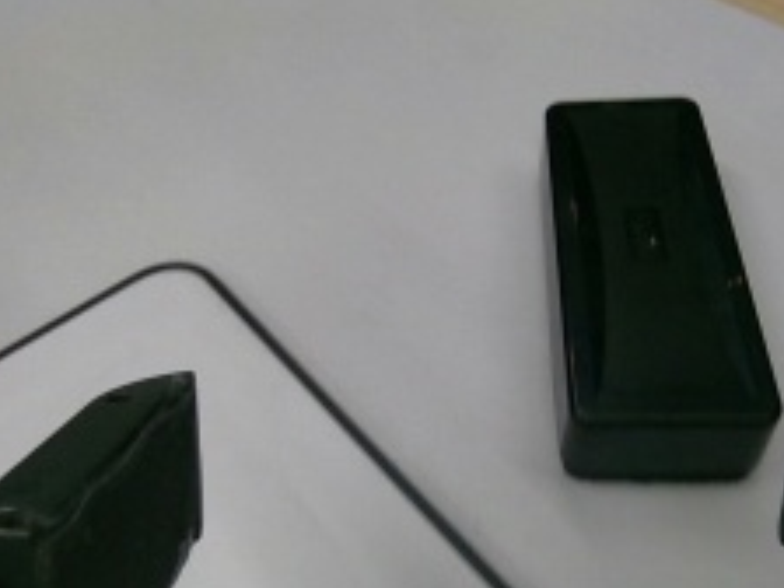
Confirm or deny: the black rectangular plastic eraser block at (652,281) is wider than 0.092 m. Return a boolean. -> false
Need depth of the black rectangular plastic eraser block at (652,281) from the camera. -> 19.8 cm
